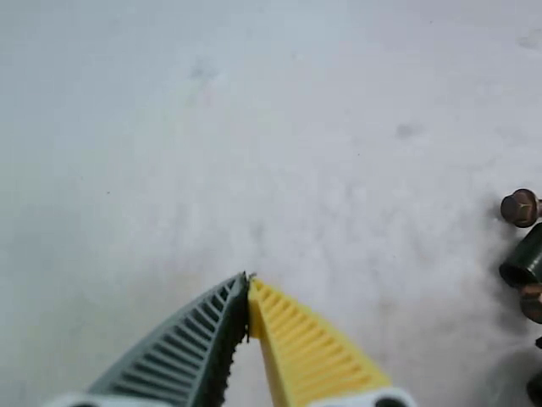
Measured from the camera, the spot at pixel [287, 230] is 20.5cm away.
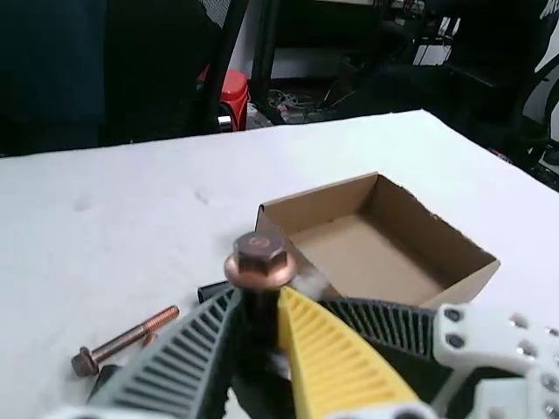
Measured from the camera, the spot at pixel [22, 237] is 39.1cm away.
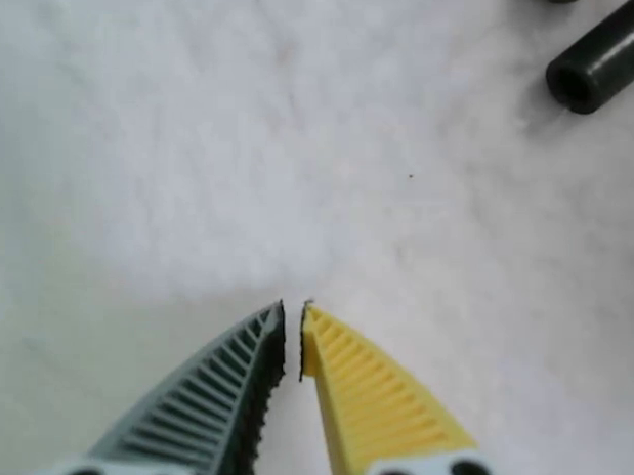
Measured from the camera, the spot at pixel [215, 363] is 10.6cm away.
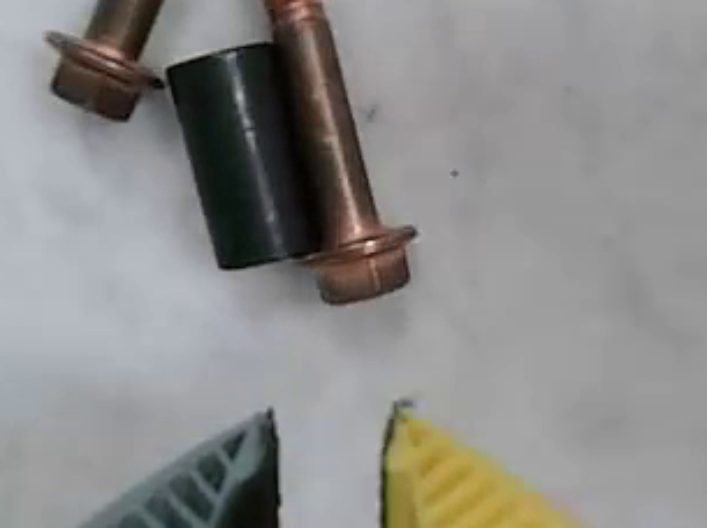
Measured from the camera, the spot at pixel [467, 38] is 17.7cm away.
